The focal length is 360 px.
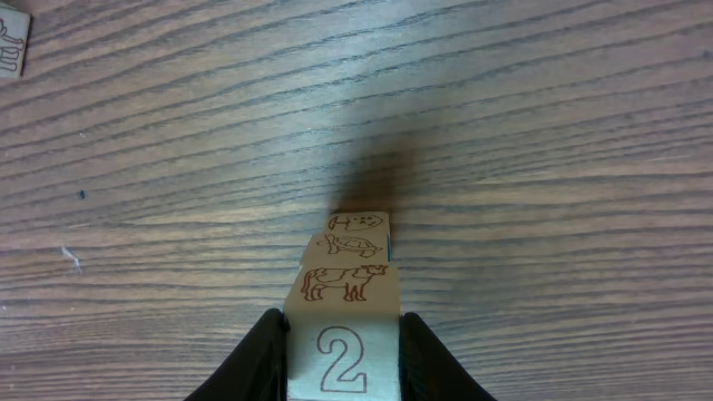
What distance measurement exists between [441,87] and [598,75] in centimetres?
6.7

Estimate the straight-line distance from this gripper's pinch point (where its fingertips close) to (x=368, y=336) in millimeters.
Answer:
8

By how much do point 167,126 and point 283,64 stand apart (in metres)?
0.06

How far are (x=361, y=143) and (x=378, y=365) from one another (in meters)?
0.10

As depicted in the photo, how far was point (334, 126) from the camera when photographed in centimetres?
16.8

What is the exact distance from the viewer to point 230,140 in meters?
0.17

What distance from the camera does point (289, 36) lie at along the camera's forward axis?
0.524 ft

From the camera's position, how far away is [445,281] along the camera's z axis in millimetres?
183

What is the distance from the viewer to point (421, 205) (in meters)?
0.17

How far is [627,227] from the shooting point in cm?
17.0

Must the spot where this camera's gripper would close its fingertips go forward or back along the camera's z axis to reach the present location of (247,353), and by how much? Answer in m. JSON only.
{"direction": "back", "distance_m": 0.024}

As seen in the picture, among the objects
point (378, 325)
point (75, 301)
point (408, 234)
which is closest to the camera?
point (378, 325)

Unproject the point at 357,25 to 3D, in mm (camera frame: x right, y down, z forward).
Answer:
(2, -76, 157)

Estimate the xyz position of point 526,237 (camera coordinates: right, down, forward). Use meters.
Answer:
(0.084, 0.019, 0.175)

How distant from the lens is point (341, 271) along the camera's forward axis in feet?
0.37

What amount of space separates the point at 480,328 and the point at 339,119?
0.424 feet

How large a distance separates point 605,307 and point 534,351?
0.137 ft

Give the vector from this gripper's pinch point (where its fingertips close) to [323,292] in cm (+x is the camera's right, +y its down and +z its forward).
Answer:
(-0.8, -0.9, 0.5)

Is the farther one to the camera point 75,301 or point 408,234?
point 75,301

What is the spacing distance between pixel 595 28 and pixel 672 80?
4.1 cm

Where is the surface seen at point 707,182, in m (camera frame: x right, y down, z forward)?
(0.161, -0.007, 0.163)

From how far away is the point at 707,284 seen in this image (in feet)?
0.57

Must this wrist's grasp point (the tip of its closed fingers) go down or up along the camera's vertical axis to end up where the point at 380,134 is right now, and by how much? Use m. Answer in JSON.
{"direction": "up", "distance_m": 0.065}

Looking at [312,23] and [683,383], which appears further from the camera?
[683,383]

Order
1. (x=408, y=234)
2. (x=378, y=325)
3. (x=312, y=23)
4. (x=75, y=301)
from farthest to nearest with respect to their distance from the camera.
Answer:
(x=75, y=301), (x=408, y=234), (x=312, y=23), (x=378, y=325)

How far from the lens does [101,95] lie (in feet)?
0.56

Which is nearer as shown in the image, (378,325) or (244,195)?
(378,325)
